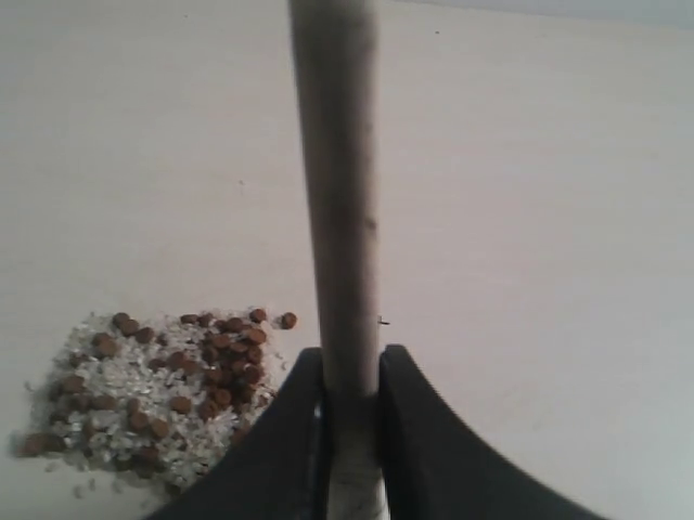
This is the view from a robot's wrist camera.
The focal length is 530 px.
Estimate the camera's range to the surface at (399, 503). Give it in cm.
The distance from the camera to the surface at (399, 503) is 9.0 cm.

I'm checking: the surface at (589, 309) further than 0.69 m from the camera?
no

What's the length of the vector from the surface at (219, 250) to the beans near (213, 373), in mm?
The segment joining the surface at (219, 250) and the beans near (213, 373) has a length of 75 mm.

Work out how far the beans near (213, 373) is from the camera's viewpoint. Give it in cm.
Measured from the camera, the beans near (213, 373) is 23.6 cm away.

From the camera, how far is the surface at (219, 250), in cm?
The surface at (219, 250) lies at roughly 28.8 cm from the camera.

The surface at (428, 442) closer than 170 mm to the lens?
yes

